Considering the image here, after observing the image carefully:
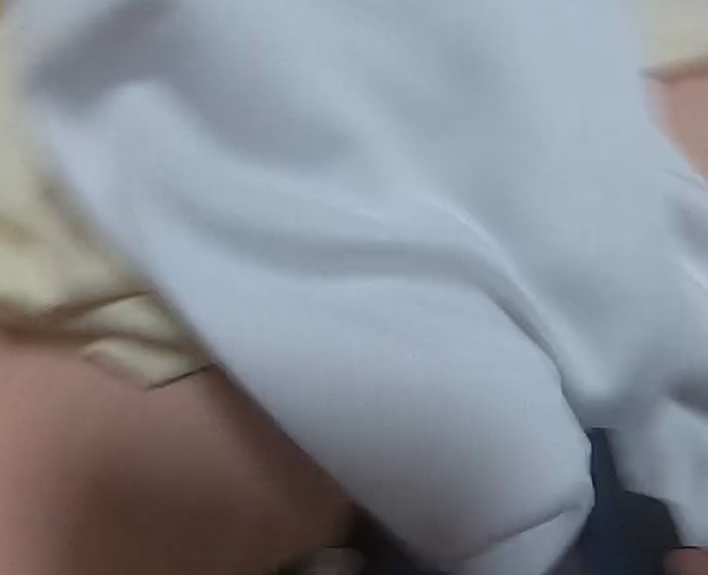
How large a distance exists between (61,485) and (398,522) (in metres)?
0.08

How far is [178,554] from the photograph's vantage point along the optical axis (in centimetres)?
12.3

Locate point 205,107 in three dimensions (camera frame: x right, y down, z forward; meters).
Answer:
(-0.029, -0.033, 0.113)

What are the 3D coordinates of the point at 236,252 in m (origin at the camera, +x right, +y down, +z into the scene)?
(-0.021, -0.006, 0.111)

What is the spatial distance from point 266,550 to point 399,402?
0.06 m

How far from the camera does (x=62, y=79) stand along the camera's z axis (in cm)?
11.4

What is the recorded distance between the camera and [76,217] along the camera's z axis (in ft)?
0.38

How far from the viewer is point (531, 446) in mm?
93

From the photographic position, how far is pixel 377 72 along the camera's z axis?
11.8 cm

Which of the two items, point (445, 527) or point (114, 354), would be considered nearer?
point (445, 527)

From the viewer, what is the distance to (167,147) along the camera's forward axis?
11.4 cm

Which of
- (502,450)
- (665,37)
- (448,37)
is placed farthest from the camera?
(665,37)

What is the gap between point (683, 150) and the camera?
0.539 feet

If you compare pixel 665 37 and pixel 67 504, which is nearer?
pixel 67 504

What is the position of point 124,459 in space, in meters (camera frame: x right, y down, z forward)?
(-0.052, 0.037, 0.127)

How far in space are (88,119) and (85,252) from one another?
2.6cm

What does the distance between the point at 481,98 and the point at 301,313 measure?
0.177 ft

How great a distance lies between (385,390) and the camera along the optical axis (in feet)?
0.32

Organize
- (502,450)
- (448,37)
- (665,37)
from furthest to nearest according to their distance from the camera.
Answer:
1. (665,37)
2. (448,37)
3. (502,450)

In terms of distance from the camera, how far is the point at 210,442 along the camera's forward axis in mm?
131

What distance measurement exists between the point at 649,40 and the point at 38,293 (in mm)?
174

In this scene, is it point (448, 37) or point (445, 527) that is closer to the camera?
point (445, 527)
